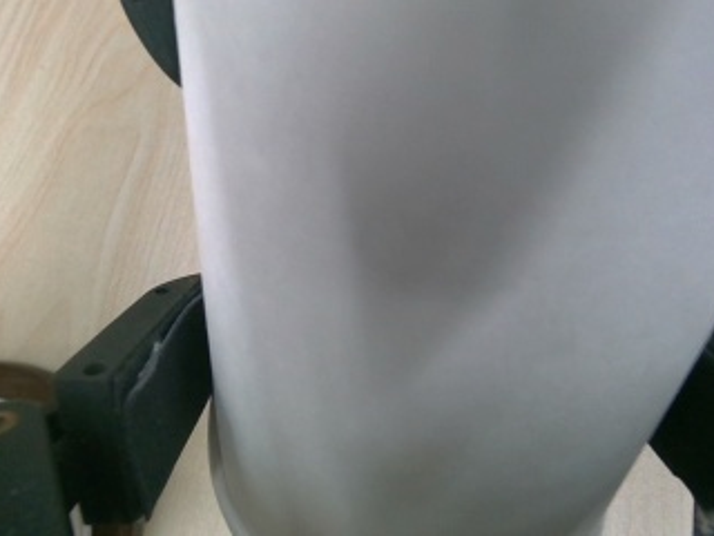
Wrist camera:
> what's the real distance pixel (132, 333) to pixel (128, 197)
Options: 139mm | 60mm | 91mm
139mm
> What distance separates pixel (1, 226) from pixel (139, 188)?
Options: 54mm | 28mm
54mm
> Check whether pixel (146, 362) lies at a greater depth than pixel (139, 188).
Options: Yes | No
No
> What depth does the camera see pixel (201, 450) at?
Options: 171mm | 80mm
171mm
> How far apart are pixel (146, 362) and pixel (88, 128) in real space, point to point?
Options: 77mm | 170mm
170mm
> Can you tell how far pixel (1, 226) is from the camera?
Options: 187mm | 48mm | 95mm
187mm
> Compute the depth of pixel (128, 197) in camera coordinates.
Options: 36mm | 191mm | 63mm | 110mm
191mm
